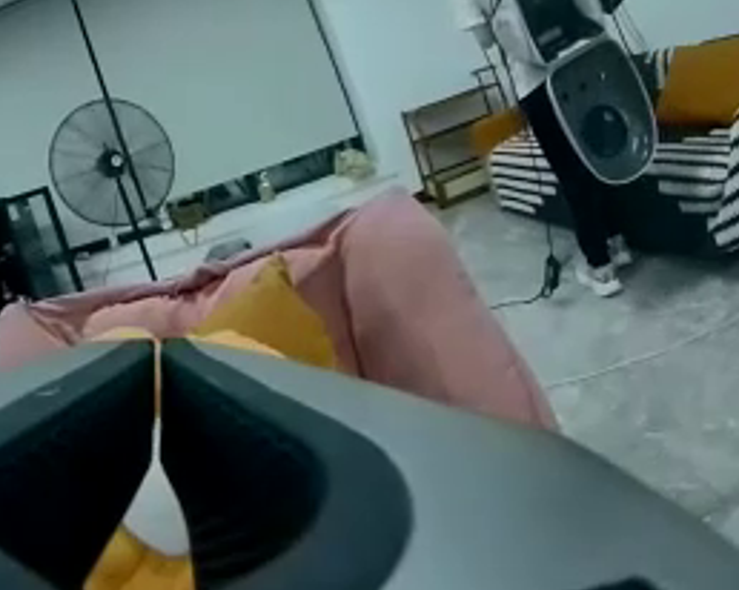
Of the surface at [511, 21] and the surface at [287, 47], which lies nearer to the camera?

surface at [511, 21]

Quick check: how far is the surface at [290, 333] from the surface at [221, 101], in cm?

285

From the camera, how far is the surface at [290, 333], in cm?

48

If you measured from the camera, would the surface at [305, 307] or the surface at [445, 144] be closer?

surface at [305, 307]

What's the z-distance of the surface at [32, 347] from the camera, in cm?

50

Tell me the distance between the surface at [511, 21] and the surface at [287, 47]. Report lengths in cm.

200

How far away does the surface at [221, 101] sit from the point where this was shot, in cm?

281

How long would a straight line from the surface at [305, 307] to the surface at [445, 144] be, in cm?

298

